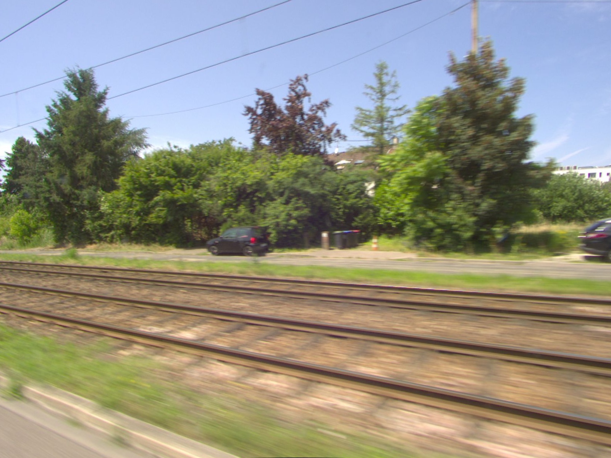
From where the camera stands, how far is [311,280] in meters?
9.46

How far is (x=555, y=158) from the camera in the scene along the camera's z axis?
53.3 feet

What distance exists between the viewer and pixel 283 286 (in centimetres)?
942

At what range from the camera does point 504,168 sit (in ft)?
50.1

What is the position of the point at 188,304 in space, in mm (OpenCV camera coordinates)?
(-2126, 1316, 6716)

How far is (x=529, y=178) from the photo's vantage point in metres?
15.7

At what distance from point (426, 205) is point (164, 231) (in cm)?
1791

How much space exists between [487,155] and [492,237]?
365 centimetres

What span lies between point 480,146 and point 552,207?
52.1 m

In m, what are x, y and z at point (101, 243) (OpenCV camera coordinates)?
(-16.15, 1.12, 29.14)

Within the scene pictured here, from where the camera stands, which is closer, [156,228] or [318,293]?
[318,293]

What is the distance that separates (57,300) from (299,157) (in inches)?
644

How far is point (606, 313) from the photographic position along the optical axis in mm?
6378

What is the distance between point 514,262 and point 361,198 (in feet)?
45.9

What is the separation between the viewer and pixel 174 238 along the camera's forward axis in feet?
85.1

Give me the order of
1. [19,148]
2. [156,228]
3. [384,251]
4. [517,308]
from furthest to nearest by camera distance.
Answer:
1. [19,148]
2. [156,228]
3. [384,251]
4. [517,308]

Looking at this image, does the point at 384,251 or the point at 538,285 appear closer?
the point at 538,285

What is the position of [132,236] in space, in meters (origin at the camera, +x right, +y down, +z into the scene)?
(-13.10, 0.55, 27.97)

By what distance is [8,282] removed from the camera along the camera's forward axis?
34.0 feet

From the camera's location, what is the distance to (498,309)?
597 cm

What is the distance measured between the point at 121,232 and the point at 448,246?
922 inches

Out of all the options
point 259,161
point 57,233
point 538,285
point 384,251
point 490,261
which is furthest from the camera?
point 57,233

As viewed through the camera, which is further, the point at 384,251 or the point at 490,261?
the point at 384,251
